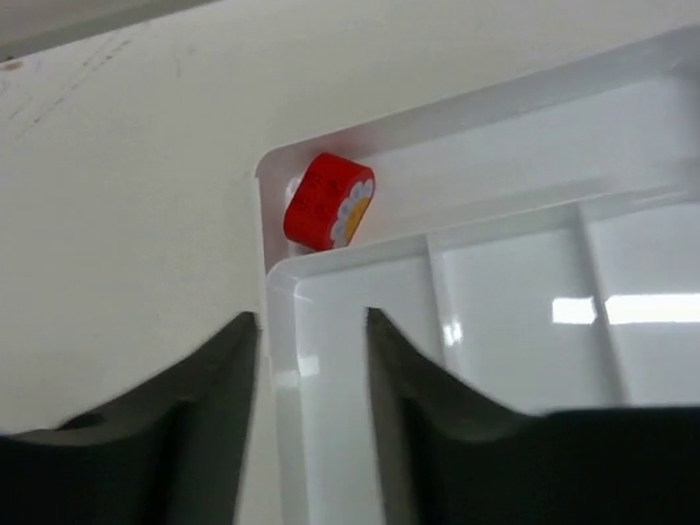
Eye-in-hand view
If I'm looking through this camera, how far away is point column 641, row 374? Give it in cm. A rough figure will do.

Looks like 26 cm.

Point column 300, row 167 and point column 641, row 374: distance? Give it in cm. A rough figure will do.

Roughly 23 cm.

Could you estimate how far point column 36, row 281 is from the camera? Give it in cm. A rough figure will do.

I'd estimate 45 cm.

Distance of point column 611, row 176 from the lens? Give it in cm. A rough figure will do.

It's 29 cm away.

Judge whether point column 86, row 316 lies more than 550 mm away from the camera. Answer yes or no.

no

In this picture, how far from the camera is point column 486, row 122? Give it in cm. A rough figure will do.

Roughly 32 cm.

